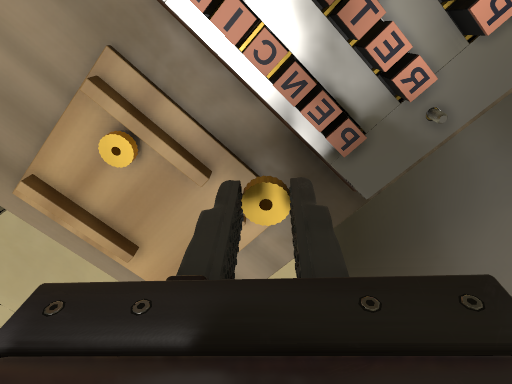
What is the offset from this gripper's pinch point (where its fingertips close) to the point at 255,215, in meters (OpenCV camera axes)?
(-0.006, 0.010, -0.004)

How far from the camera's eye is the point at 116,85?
0.212 m

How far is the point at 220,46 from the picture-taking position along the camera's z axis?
0.169 m

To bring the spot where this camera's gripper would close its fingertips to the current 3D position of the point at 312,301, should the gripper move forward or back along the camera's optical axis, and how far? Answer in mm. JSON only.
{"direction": "back", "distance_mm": 95}

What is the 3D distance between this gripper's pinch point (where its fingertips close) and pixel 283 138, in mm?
79

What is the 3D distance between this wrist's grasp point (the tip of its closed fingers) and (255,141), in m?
0.079

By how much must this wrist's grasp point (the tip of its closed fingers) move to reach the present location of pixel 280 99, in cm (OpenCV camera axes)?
(0.9, -5.5, 1.7)

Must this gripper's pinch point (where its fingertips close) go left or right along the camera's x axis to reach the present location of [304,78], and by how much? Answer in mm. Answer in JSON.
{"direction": "right", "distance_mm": 19}

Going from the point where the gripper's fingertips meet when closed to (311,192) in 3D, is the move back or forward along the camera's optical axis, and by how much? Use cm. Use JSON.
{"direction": "back", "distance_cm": 2.1}

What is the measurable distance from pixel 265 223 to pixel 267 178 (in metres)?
0.024

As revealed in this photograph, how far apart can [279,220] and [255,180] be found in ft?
0.079

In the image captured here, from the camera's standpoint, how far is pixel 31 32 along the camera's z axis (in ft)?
0.673

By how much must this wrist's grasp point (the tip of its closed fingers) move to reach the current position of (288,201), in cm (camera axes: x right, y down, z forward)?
(1.1, 0.3, -0.8)

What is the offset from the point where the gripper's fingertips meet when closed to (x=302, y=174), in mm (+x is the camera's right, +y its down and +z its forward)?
(30, -15, 79)

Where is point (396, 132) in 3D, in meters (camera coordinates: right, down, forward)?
(0.083, -0.035, 0.186)

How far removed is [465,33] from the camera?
0.527 ft

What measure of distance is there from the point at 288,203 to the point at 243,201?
22mm

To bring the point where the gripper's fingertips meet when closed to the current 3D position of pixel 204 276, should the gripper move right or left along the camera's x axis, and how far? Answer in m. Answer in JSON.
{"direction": "left", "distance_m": 0.020}

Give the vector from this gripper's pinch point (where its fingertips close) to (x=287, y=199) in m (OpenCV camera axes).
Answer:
(0.010, 0.002, -0.009)

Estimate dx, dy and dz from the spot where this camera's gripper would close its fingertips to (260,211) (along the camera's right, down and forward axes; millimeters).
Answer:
(-3, 8, -5)
